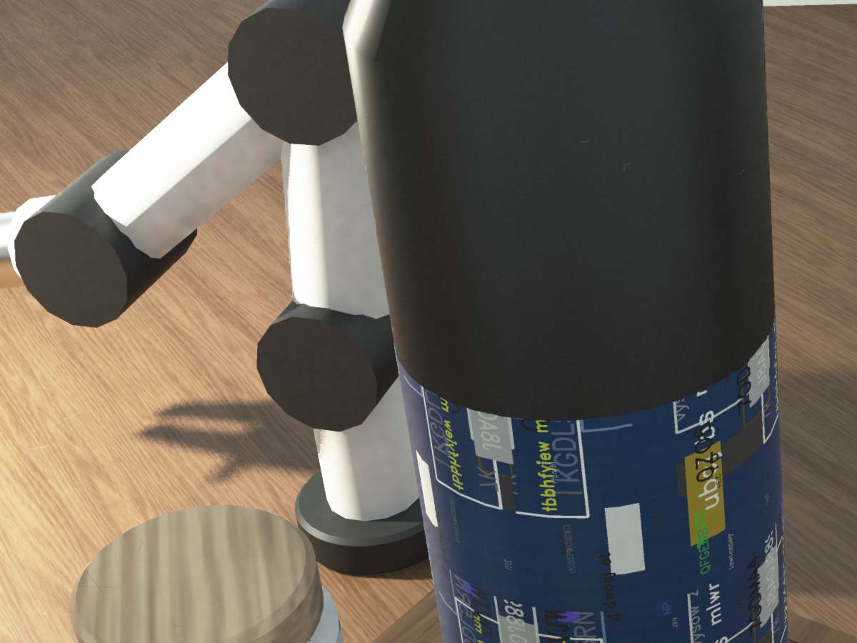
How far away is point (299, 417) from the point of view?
1334 mm

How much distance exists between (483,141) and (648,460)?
82 millimetres

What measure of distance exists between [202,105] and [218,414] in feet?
1.47

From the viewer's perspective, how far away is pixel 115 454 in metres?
1.59

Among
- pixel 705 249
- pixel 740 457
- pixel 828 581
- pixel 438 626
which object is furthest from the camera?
pixel 828 581

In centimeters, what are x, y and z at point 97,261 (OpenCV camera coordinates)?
(-25.0, -4.5, 131.5)

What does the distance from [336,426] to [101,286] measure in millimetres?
207

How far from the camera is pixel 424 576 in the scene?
1.37m

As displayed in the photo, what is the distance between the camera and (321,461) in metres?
1.39

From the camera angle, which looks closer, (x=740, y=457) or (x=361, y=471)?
(x=740, y=457)

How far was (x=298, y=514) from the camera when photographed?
140.9cm

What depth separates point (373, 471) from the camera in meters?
1.36

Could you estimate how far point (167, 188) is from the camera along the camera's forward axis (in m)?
1.28

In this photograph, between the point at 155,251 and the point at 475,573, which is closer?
the point at 475,573

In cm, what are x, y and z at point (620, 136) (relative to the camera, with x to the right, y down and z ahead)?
(3.7, -3.6, 33.6)

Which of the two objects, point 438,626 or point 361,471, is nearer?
point 438,626

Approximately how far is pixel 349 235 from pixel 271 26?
0.17 meters

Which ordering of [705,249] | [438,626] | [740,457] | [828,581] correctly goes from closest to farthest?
[705,249] < [740,457] < [438,626] < [828,581]

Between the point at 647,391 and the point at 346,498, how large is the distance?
40.59 inches

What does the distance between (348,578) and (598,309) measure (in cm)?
105.4

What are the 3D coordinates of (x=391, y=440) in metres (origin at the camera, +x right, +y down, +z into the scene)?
(-0.029, 0.093, 1.359)

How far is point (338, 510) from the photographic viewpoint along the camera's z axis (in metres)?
1.40

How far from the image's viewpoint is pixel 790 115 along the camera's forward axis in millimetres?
2032
